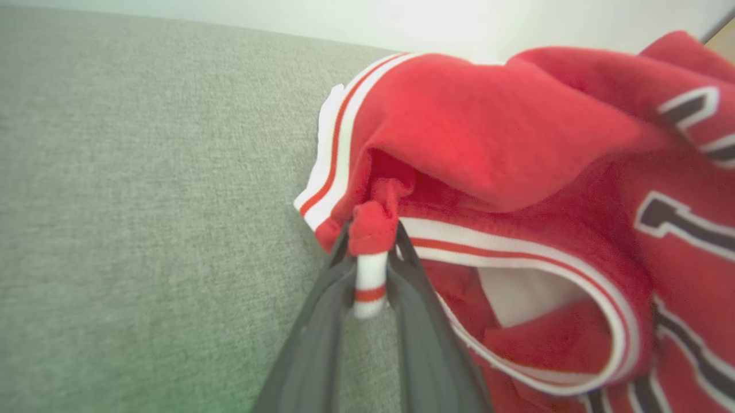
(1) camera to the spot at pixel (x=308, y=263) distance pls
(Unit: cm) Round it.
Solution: 12 centimeters
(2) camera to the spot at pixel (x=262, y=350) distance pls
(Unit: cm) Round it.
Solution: 10 centimeters
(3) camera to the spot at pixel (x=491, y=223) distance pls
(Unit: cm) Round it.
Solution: 10 centimeters
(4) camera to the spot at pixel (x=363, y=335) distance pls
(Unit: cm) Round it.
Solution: 11 centimeters
